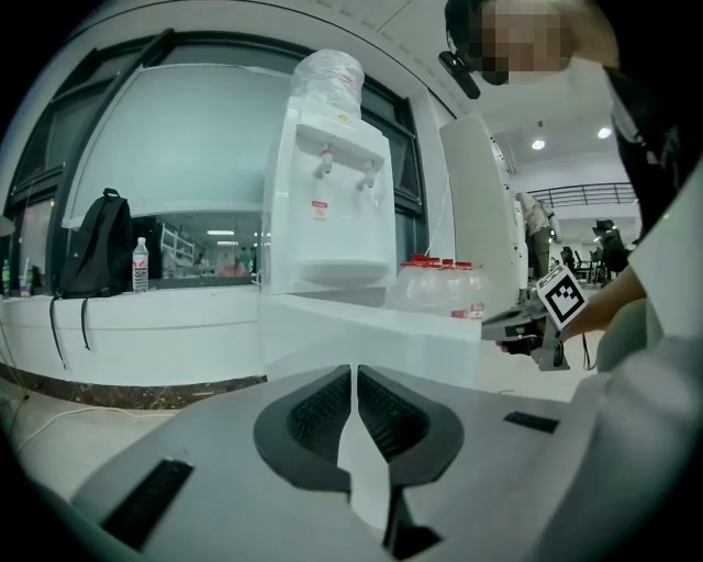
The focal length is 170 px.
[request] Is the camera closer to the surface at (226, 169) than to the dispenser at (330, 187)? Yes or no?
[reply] No
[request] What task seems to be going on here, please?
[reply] Someone seems to be using hand-held grippers near a water dispenser, though the exact task isn't clear.
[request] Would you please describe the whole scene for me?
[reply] A white water dispenser with a large bottle on top stands in front of a dark-framed window in a bright indoor space. A black backpack and a plastic bottle sit on the ledge to the left, and a pack of red-capped bottles is to the right of the dispenser. A person with a blurred face leans in on the right, and dark gripper jaws are in the foreground.
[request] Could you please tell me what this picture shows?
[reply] A fisheye view from a gripper shows a white water dispenser by a window, with a backpack and bottles nearby and a person holding a device with a black-and-white marker on the right.
